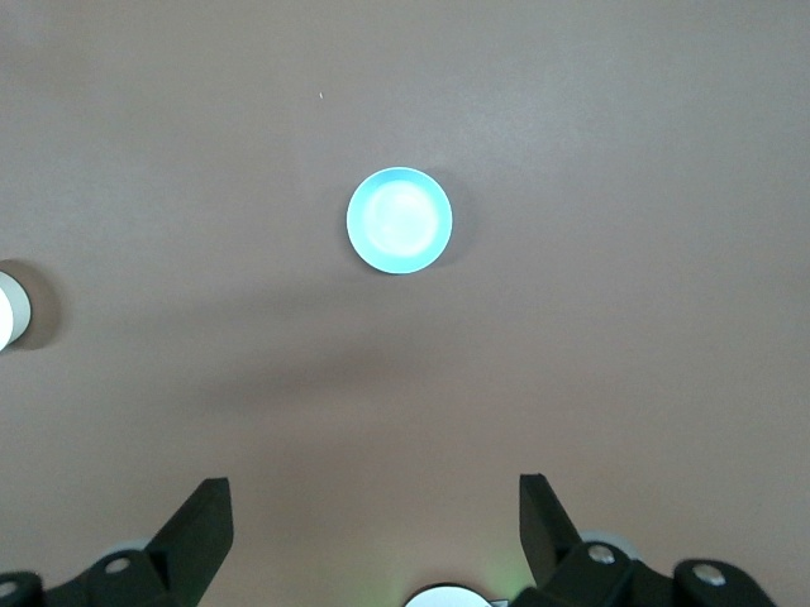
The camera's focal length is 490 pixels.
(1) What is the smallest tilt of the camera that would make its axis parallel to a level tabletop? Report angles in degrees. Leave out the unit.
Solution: 78
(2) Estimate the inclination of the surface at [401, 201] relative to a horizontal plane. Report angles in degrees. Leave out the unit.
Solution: 8
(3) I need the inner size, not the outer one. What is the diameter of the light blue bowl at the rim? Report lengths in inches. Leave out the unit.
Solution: 4.4
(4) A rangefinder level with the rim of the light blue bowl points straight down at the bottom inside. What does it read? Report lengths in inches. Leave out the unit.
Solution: 0.9
